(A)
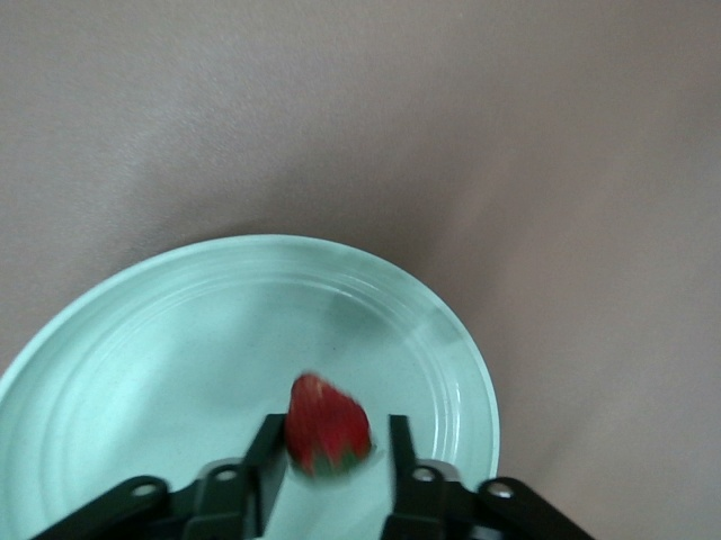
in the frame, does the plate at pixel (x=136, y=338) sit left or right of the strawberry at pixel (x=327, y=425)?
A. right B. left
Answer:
B
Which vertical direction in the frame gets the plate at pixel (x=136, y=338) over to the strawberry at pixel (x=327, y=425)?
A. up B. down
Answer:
B
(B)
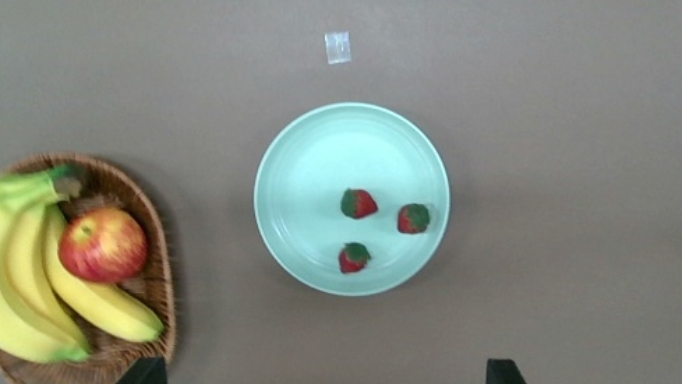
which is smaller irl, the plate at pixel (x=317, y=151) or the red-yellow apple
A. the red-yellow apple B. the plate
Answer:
A
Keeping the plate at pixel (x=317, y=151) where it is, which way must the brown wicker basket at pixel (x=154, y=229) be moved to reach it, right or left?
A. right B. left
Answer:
A
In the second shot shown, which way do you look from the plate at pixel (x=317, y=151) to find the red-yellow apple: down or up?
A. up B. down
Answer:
B
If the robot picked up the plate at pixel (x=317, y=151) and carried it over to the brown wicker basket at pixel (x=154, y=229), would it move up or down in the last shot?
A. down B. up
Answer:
A
